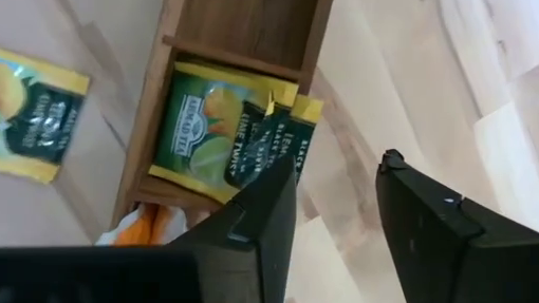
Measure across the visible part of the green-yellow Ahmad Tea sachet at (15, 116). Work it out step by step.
Actual span: about 6.4 cm
Edges: (0, 170), (32, 60)
Apparent span = sqrt((32 - 0)^2 + (170 - 60)^2) = 115 px
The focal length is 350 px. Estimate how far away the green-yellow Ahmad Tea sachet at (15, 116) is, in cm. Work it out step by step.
Depth = focal length * actual span / apparent span = 350 * 6.4 / 115 = 19.5 cm
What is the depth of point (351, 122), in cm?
23.9
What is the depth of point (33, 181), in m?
0.20
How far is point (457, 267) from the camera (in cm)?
6.2
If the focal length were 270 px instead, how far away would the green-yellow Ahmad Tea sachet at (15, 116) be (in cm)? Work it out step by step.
Depth = focal length * actual span / apparent span = 270 * 6.4 / 115 = 15.0 cm
